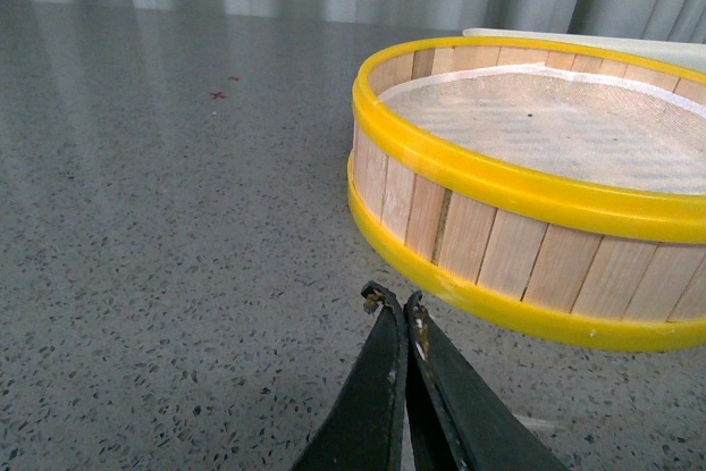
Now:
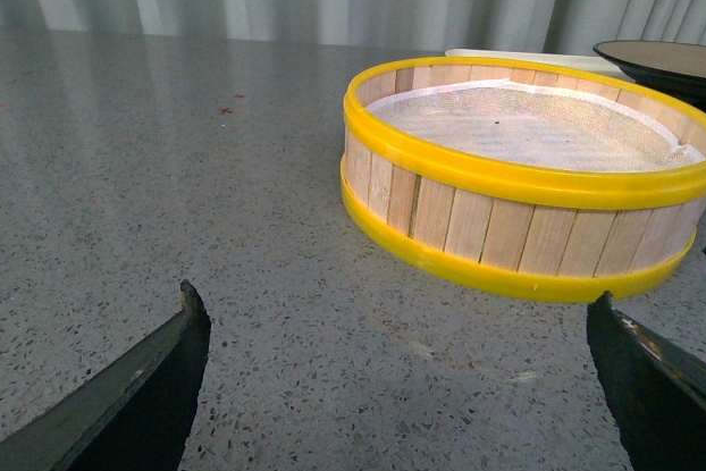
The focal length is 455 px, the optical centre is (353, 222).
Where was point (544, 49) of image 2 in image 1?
[569, 29]
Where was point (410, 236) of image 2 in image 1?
[433, 262]
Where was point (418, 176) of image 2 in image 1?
[447, 191]
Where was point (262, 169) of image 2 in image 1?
[256, 167]
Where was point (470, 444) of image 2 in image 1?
out of view
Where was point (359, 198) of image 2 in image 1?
[370, 209]
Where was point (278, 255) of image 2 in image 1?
[271, 281]
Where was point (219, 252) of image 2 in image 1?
[198, 276]
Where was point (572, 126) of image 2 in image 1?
[617, 120]
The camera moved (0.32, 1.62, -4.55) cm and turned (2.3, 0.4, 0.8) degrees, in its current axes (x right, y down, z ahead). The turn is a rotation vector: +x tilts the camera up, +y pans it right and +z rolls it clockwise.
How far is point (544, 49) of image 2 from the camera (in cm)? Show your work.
In image 1: (569, 29)
Lens distortion: small
With the camera's turn undone = (569, 29) rotated by (-2.3, -0.4, -0.8) degrees = (559, 48)
Parallax in x = 559 - 544 = 15 px
Pixels from centre = 559 - 353 = 206 px
Depth = (focal length * move right - pixels from centre * move ahead) / parallax = (455 * 0.32 - 206 * (-4.55)) / 15 = (145.6 - (-937.3)) / 15 = 1082.9 / 15 = 72.2 cm
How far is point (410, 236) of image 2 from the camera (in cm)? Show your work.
In image 1: (433, 262)
Lens distortion: small
With the camera's turn undone = (433, 262) rotated by (-2.3, -0.4, -0.8) degrees = (431, 279)
Parallax in y = 279 - 236 = 43 px
Pixels from centre = 279 - 222 = 57 px
Depth = (focal length * move down - pixels from centre * move ahead) / parallax = (455 * 1.62 - 57 * (-4.55)) / 43 = (737.1 - (-259.35)) / 43 = 996.45 / 43 = 23.2 cm
